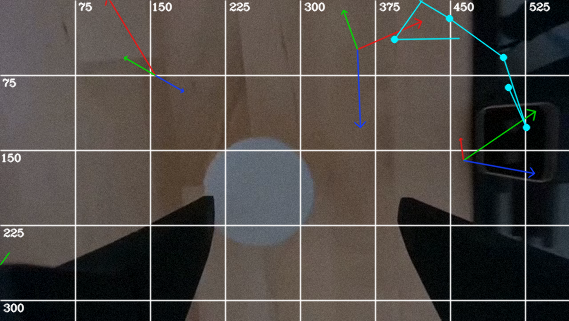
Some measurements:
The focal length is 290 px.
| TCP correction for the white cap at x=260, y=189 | 21 mm to the left and 5 mm up |
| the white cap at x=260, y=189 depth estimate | 117 mm |
